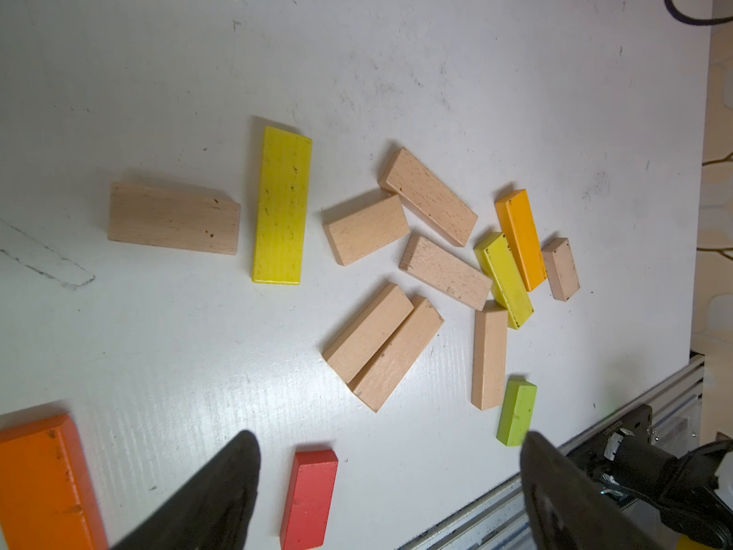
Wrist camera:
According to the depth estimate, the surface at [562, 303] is 33.2 centimeters from the camera.
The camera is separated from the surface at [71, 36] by 16.1 centimeters.
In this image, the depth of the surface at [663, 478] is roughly 32.9 centimeters.
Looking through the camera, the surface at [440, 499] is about 28.6 centimeters away.
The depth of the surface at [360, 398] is 22.8 centimeters.
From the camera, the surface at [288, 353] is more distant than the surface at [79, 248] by 4.7 centimeters.
